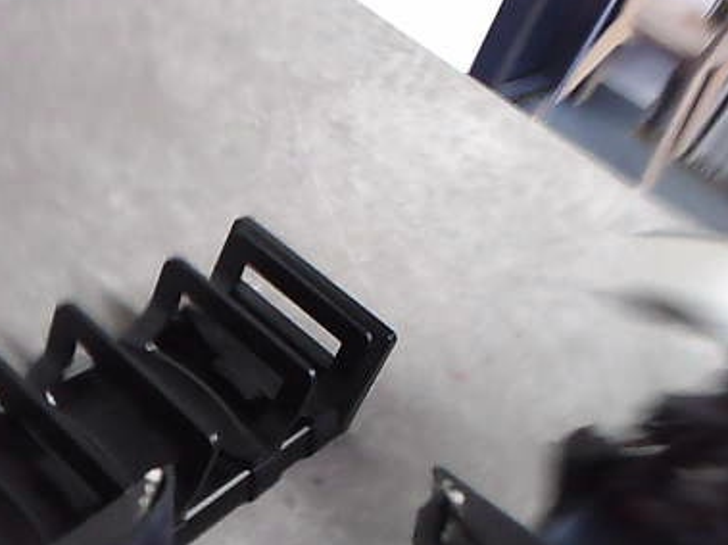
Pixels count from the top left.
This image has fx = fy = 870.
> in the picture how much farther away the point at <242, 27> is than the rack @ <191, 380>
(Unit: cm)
44.3 cm
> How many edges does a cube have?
A cube has twelve edges.
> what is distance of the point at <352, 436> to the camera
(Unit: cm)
51.3 cm
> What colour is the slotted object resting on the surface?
The slotted object is black.
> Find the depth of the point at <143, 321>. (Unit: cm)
46.9 cm
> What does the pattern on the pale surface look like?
It has a faint, mottled grey pattern.
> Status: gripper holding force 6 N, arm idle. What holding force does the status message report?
6 N
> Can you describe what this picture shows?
A tilted close-up view shows a slotted rack-like object on a pale surface, with gripper parts along the lower edge and some blurry furniture in the top right corner.
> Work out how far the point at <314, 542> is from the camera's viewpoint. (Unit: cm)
44.2 cm
